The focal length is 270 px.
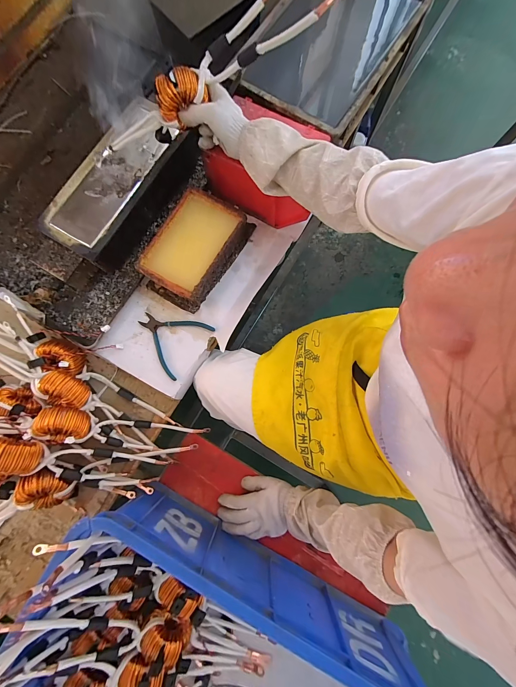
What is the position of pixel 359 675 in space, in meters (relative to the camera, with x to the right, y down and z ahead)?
(0.132, 0.435, 0.355)

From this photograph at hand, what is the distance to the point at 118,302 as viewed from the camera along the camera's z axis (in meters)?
0.566

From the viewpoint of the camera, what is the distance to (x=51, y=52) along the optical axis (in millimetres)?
704

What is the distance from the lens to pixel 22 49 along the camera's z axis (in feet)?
2.234

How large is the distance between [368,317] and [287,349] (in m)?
0.169

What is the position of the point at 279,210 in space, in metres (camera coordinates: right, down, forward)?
(0.042, -0.261, 0.542)

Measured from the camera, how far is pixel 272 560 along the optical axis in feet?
1.748

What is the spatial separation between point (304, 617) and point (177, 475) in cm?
31.9

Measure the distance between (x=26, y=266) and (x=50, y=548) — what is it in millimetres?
535

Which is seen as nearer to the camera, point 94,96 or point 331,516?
point 331,516

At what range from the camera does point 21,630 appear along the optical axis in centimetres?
35.1

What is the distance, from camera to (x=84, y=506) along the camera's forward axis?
20.78 inches

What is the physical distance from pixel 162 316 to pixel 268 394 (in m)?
0.273

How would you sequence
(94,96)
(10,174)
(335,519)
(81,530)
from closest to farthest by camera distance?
1. (81,530)
2. (335,519)
3. (94,96)
4. (10,174)

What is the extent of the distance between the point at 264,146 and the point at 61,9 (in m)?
0.822

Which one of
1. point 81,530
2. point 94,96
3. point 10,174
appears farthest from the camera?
point 10,174

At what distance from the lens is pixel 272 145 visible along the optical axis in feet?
1.382

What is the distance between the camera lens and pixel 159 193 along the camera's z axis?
0.644 m

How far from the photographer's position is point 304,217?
20.35 inches

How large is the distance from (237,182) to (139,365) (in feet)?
1.340

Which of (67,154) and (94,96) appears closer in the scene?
(94,96)

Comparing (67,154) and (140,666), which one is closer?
(140,666)

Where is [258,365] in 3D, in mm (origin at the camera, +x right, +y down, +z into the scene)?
(0, 42, 514)
